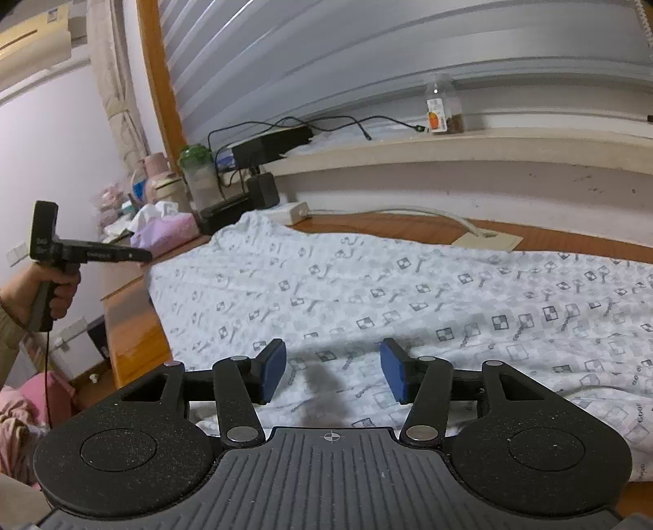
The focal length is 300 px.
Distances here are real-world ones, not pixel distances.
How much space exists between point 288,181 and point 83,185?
1619 mm

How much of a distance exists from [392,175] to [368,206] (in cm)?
7.5

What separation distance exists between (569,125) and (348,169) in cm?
35.5

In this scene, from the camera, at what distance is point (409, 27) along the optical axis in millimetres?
342

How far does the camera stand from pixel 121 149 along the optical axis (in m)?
1.203

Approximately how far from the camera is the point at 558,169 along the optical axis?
260 millimetres

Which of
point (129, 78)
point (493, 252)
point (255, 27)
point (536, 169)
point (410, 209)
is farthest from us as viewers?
point (129, 78)

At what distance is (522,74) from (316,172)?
38.6 centimetres

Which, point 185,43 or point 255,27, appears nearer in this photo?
point 255,27

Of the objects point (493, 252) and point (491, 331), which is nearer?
point (491, 331)

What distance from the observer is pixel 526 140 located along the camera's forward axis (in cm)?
24.1

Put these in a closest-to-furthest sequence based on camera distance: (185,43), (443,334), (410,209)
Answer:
(443,334)
(410,209)
(185,43)

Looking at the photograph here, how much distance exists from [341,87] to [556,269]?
1.512 feet

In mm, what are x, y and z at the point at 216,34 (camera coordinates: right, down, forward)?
(-334, -672, 634)

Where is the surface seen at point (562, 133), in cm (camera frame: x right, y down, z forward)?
(25.3, -15.2, 24.5)

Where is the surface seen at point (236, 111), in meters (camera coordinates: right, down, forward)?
(-0.264, -0.436, 0.733)

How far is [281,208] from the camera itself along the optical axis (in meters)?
0.541

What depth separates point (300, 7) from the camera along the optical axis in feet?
1.429

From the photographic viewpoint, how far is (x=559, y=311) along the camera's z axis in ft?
0.502

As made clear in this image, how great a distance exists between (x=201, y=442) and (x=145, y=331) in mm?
325

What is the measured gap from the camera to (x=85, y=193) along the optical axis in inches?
53.41

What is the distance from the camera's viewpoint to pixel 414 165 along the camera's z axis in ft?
1.316

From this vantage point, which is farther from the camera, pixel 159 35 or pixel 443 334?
pixel 159 35
